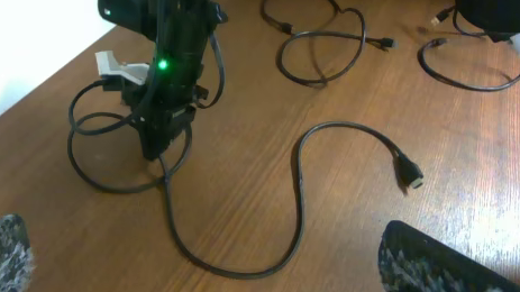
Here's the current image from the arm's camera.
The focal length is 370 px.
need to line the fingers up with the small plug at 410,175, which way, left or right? Right.
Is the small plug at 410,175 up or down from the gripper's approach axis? Down.
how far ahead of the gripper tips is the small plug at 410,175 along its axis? About 306 mm.
